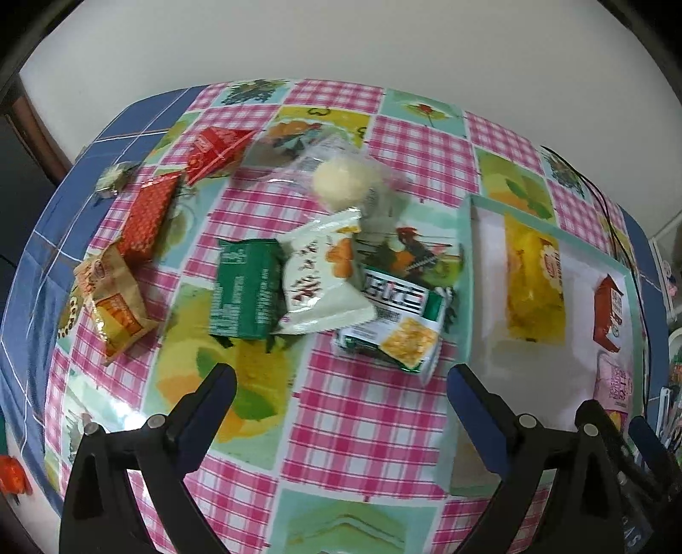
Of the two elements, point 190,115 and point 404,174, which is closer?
point 404,174

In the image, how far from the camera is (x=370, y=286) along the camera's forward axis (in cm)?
16.5

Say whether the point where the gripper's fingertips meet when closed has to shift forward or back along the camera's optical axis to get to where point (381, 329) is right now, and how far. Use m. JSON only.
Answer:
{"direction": "forward", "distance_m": 0.024}

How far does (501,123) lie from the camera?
0.283m

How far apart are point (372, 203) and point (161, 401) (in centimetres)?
22.0

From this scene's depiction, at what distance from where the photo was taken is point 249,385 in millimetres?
163

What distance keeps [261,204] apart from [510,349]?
244mm

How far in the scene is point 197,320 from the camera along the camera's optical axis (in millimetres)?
177

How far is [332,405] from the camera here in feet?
0.529

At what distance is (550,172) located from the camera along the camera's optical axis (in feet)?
0.834

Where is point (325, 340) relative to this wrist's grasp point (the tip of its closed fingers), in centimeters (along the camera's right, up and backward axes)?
(-1.0, 0.2, -4.7)

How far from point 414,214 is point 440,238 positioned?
32 mm

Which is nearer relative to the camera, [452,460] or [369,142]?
[452,460]

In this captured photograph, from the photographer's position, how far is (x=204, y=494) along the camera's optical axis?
12.8 centimetres

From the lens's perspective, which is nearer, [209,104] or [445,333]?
[445,333]

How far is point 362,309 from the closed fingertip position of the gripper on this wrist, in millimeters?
34

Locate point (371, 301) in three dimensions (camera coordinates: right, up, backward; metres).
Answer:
(0.018, -0.005, -0.150)

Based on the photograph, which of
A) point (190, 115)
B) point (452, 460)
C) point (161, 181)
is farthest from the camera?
point (190, 115)

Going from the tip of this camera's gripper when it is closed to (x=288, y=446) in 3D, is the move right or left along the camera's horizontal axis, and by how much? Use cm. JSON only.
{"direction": "left", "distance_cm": 3.4}

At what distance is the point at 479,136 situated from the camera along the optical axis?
263 millimetres

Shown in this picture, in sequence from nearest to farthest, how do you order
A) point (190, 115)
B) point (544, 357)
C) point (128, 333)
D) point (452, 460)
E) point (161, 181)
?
point (452, 460) → point (128, 333) → point (544, 357) → point (161, 181) → point (190, 115)

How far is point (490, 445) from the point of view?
65 millimetres

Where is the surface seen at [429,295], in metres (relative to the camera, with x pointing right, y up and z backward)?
(0.057, -0.002, -0.161)

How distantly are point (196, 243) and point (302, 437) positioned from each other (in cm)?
17.7

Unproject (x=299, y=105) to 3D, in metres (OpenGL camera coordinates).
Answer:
(-0.051, 0.236, -0.266)

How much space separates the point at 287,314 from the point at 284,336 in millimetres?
26

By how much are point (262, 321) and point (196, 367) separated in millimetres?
69
